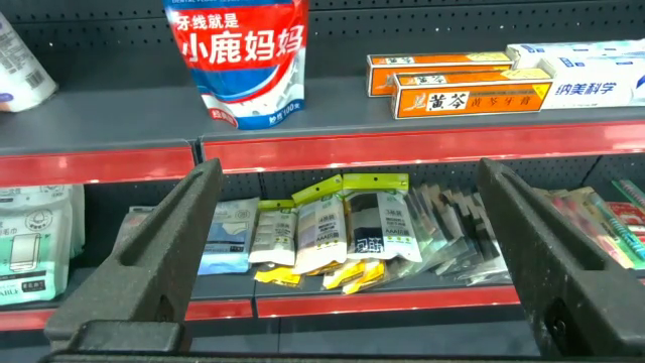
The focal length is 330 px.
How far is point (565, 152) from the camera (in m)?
0.428
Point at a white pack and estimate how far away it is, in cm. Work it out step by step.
Location: (597, 81)
Endpoints: (592, 58), (592, 106)
Span in the image = 106 - 58 = 48 px
True span ≈ 6.4 cm
Distance = focal length × true span / span in the image = 330 × 6.4 / 48 = 44.0 cm
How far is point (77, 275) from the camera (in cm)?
75.2
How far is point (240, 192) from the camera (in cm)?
86.1
